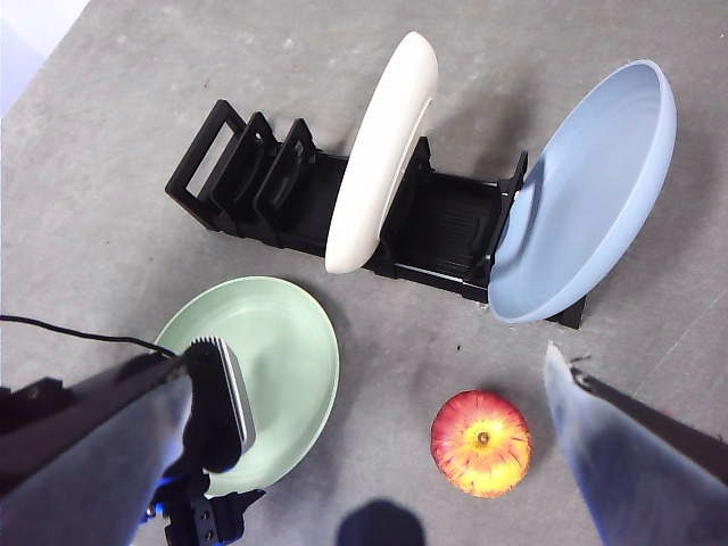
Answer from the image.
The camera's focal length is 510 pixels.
- To close up the packing gap between the gripper and the apple, which direction should the apple be pushed, as seen from the camera, left or right?
- Left
- In the camera image, with column numbers increasing leftward, does the apple have a smaller or larger column number than the gripper?
- Smaller
